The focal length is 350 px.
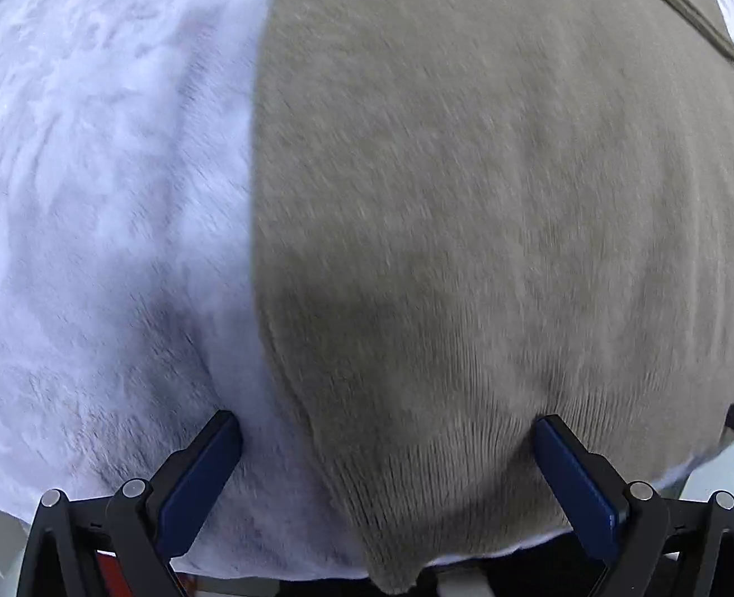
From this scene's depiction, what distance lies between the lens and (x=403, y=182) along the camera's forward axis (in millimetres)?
121

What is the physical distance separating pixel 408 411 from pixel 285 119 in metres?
0.119

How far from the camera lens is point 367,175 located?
0.119m

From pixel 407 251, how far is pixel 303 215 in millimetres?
39

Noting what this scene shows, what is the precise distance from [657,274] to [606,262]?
0.043 metres

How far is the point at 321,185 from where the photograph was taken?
0.118 meters

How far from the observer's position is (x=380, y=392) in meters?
0.120

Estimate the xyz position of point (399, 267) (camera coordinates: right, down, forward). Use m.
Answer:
(0.011, -0.011, 0.121)

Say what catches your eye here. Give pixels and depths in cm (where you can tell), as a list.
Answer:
- white fleece blanket [76,186]
- garment [495,214]: 12.2 cm

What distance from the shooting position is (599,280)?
4.96 inches

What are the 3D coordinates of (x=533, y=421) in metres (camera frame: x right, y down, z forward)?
(0.069, 0.051, 0.125)

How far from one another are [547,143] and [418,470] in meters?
0.146

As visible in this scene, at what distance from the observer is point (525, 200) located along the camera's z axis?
0.403ft

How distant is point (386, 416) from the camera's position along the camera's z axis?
0.119 m

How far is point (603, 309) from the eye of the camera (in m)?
0.127
